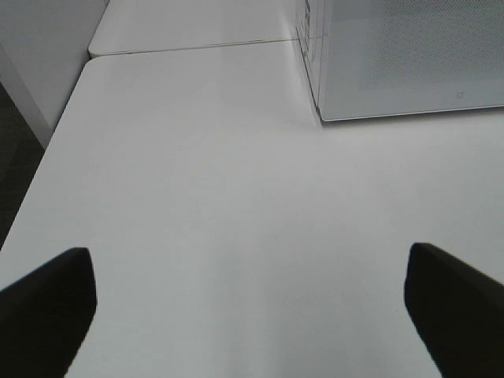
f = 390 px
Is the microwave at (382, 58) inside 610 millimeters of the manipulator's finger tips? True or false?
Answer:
True
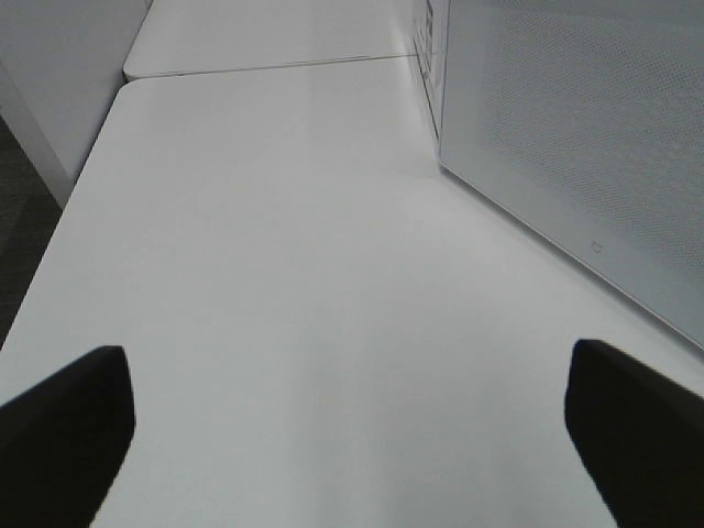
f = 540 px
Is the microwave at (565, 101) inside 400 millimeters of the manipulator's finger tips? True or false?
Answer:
True
